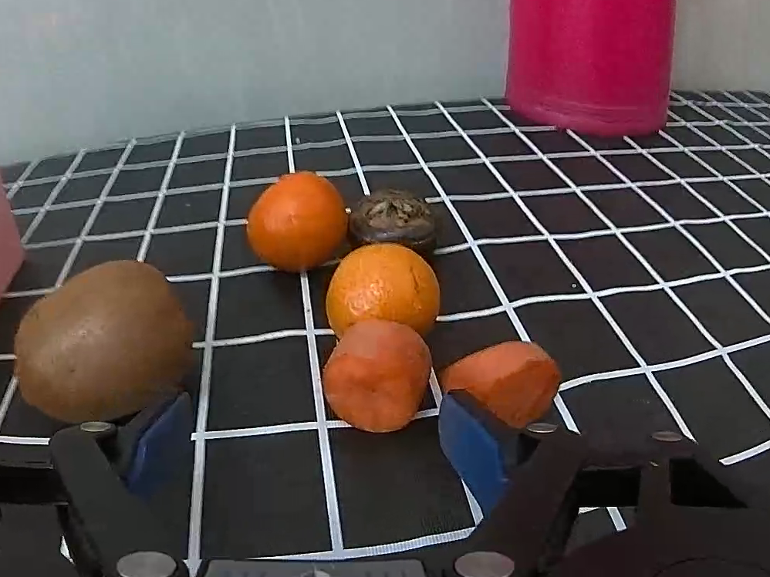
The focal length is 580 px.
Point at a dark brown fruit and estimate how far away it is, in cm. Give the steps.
Location: (391, 214)
Edges: (350, 213), (436, 225)
Span in the image = sqrt((436 - 350)^2 + (225 - 213)^2) = 87 px
Real span: about 3.8 cm
Depth = focal length * real span / span in the image = 580 * 3.8 / 87 = 25.3 cm
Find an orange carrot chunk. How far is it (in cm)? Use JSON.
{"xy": [511, 378], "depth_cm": 15.5}
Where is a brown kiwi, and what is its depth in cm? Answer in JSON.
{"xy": [104, 347], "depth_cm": 16.7}
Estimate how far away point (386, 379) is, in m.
0.16
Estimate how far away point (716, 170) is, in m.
0.32
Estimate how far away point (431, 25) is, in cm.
43.8
